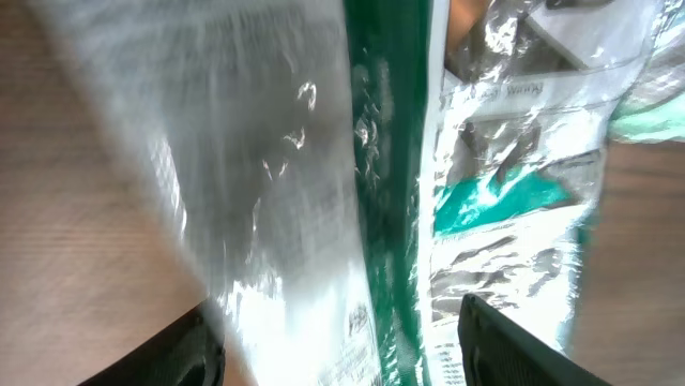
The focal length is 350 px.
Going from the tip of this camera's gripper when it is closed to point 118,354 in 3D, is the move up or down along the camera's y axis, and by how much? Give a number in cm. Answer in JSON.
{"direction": "down", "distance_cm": 3.1}

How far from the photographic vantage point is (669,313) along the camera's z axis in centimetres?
19.2

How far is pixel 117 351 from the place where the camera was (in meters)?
0.138

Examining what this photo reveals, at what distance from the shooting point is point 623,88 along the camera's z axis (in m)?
0.125

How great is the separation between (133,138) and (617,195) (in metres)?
0.188

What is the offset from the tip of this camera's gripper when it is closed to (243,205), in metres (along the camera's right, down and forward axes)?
(-0.033, -0.030, 0.023)

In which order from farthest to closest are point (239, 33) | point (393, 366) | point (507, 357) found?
point (393, 366)
point (239, 33)
point (507, 357)

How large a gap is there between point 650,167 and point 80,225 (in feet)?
0.720

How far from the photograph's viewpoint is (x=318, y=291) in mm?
131

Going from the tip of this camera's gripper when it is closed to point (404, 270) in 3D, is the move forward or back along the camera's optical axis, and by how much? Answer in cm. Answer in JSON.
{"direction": "forward", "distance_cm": 4.1}

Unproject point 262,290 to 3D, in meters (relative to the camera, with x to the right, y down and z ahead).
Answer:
(-0.030, 0.036, 0.129)

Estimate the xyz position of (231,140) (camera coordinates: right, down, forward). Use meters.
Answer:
(-0.035, -0.017, 0.110)

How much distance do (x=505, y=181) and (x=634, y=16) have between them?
0.066 metres

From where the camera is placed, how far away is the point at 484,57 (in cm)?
11.1

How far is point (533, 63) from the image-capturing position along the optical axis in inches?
4.53

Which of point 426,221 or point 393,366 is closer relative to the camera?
point 426,221

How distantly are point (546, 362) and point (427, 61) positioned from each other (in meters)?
0.084

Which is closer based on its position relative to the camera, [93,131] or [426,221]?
[93,131]

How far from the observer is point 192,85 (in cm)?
10.2

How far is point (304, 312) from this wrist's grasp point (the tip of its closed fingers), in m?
0.043

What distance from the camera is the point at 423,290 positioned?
14.2 centimetres

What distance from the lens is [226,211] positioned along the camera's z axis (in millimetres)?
118

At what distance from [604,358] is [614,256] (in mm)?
78

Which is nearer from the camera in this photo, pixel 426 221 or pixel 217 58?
pixel 217 58

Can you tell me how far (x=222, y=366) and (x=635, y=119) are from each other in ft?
0.551

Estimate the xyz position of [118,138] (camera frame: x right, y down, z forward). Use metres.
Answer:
(-0.069, -0.017, 0.105)

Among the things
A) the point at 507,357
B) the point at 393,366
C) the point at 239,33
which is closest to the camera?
the point at 507,357
